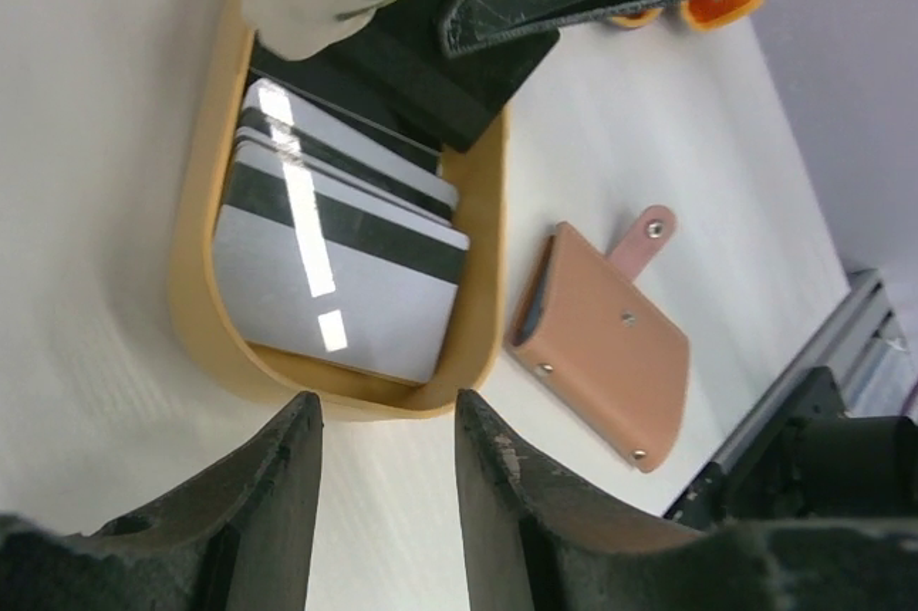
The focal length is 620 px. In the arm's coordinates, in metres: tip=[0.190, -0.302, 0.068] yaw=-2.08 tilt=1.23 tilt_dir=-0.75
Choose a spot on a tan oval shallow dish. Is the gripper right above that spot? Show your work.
Tan oval shallow dish: pixel (257, 372)
Where the gripper would land: (347, 414)
Error right in the image ~ -0.025 m
Error up in the image ~ 0.009 m
Image right, in the arm's axes = (cos(yaw), sin(yaw)) = (cos(-2.08), sin(-2.08)) = (-0.487, -0.873)
Image up, in the arm's axes = (-sin(yaw), cos(yaw)) = (0.873, -0.487)
Move = error right * image right + error up * image up = -0.025 * (-0.487, -0.873) + 0.009 * (0.873, -0.487) = (0.020, 0.017) m
New position = tip + move = (0.190, -0.302) + (0.020, 0.017) = (0.210, -0.285) m
Length of the move = sqrt(0.020**2 + 0.017**2) = 0.026 m
Lined up (within 0.02 m)? 0.026 >= 0.02, so no
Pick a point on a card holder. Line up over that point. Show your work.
Card holder: pixel (596, 341)
Where the gripper would land: (347, 414)
Error right in the image ~ 0.143 m
Error up in the image ~ 0.047 m
Image right, in the arm's axes = (cos(yaw), sin(yaw)) = (cos(-2.08), sin(-2.08)) = (-0.487, -0.873)
Image up, in the arm's axes = (-sin(yaw), cos(yaw)) = (0.873, -0.487)
Move = error right * image right + error up * image up = 0.143 * (-0.487, -0.873) + 0.047 * (0.873, -0.487) = (-0.029, -0.148) m
New position = tip + move = (0.190, -0.302) + (-0.029, -0.148) = (0.161, -0.450) m
Length of the move = sqrt((-0.029)**2 + (-0.148)**2) = 0.151 m
Lined up to begin with (within 0.02 m)? 0.151 >= 0.02, so no
